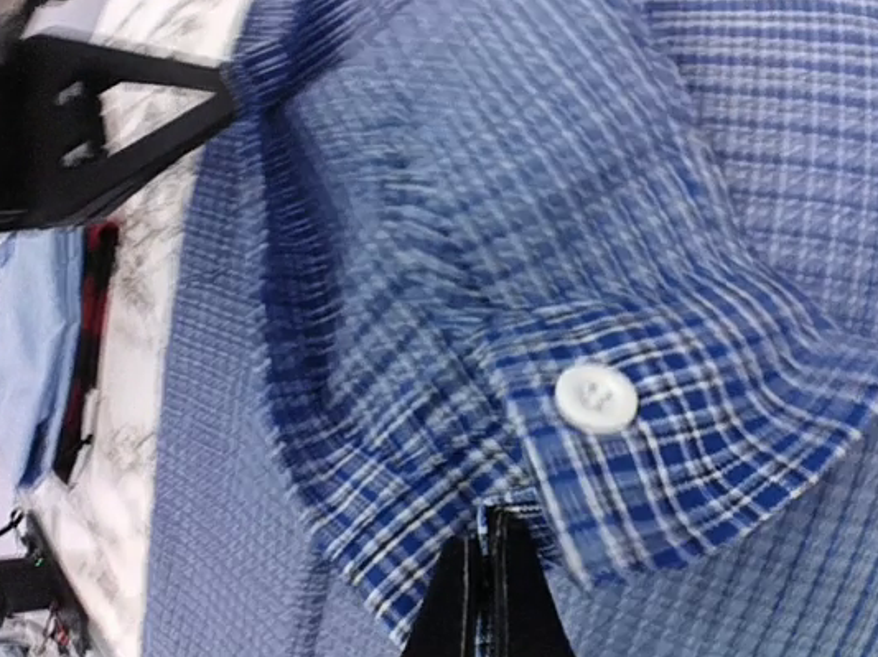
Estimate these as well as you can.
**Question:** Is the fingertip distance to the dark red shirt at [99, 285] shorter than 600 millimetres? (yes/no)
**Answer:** yes

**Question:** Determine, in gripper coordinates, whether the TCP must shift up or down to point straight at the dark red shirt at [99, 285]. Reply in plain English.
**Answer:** Move the gripper down.

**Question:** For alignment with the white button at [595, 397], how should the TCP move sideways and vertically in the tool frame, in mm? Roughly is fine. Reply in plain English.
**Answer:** Translate 28 millimetres right and 12 millimetres up.

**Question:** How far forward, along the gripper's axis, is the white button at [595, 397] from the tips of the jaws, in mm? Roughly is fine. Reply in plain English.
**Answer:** Around 33 millimetres to go.

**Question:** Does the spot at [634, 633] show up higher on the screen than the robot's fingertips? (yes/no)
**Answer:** No.

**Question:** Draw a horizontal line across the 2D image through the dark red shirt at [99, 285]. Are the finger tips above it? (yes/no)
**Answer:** No.

